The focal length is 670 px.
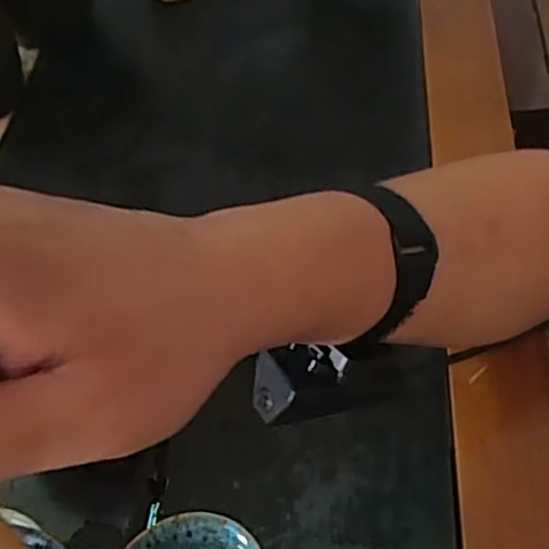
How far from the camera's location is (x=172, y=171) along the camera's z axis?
22.65 inches

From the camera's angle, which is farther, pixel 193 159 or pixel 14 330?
pixel 193 159

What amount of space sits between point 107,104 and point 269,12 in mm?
180

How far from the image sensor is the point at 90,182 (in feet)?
1.905

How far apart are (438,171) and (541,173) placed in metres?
0.057

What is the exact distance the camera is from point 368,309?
0.269m

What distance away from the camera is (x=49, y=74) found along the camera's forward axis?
26.51 inches

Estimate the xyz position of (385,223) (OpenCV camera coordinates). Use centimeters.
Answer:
(4.6, -2.1, 27.2)

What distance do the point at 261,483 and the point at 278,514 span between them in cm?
2.3

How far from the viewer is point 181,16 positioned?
72.3cm

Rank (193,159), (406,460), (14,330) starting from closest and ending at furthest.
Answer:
(14,330)
(406,460)
(193,159)

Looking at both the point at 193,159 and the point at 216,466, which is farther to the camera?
the point at 193,159

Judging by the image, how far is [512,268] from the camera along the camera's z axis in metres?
0.320

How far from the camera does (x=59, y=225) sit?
19.3cm

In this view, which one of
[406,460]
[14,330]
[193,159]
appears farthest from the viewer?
[193,159]

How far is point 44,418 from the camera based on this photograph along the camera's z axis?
0.177 meters

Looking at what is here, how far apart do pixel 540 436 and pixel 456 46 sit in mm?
387

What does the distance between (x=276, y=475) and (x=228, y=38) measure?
0.451 m

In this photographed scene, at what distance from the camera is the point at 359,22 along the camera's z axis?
65.5cm

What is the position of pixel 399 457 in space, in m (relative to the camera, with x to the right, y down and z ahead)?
(0.074, 0.108, 0.387)

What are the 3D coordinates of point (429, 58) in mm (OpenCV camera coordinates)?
(136, -187, 581)

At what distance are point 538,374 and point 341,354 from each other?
17.6 centimetres

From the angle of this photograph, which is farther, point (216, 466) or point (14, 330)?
point (216, 466)
